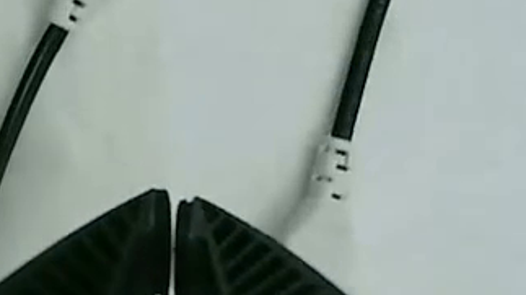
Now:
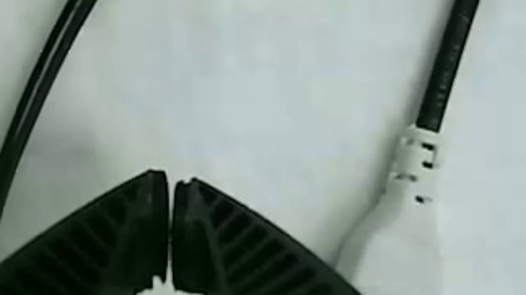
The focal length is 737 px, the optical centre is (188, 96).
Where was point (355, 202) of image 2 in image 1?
[284, 200]
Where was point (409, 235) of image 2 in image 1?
[328, 226]
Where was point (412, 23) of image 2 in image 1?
[325, 50]
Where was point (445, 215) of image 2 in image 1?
[357, 210]
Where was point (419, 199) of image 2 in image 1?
[335, 196]
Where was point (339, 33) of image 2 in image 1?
[264, 61]
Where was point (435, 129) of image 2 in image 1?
[347, 138]
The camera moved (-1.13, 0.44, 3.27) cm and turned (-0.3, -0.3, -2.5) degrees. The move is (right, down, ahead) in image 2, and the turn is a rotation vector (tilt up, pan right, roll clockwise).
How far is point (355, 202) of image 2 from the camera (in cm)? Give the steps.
In image 1: (284, 200)
Lens distortion: small
With the camera's turn undone = (284, 200) rotated by (0.3, 0.3, 2.5) degrees = (283, 200)
Disparity in x = 283 - 355 = -72 px
Pixels from centre = 283 - 188 = 95 px
Depth = (focal length * move right - pixels from centre * move ahead) / disparity = (737 * (-1.13) - 95 * 3.27) / (-72) = (-832.81 - 310.65) / (-72) = -1143.46 / (-72) = 15.9 cm
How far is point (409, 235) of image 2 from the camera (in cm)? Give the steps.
In image 1: (328, 226)
Lens distortion: small
With the camera's turn undone = (328, 226) rotated by (0.3, 0.3, 2.5) degrees = (326, 228)
Disparity in x = 326 - 409 = -83 px
Pixels from centre = 326 - 188 = 138 px
Depth = (focal length * move right - pixels from centre * move ahead) / disparity = (737 * (-1.13) - 138 * 3.27) / (-83) = (-832.81 - 451.26) / (-83) = -1284.07 / (-83) = 15.5 cm
